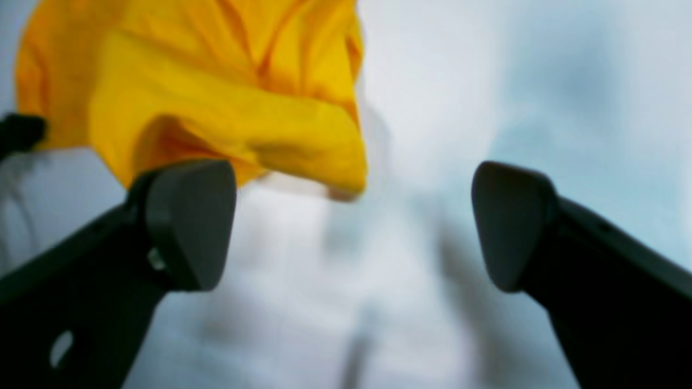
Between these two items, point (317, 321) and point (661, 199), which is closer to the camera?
point (661, 199)

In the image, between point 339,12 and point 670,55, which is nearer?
point 670,55

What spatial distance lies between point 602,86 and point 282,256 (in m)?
0.213

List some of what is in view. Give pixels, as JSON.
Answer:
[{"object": "t-shirt", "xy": [213, 97]}]

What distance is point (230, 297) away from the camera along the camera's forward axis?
0.234 metres

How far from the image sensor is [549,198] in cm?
6.2

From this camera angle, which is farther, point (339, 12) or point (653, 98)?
point (339, 12)

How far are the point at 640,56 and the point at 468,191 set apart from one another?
0.107 meters

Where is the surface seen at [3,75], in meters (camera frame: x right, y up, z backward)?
(-0.492, 0.172, -0.445)

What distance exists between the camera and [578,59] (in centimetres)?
16.4

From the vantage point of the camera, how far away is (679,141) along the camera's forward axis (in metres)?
0.142

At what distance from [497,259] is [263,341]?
18.8cm

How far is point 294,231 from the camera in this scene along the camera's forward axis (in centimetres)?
21.9

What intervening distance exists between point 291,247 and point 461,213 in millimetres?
115

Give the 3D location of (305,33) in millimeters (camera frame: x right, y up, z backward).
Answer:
(-26, 105, -203)

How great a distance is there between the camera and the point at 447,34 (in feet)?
0.635

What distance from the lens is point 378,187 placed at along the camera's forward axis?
198mm

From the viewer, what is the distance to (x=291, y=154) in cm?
15.2
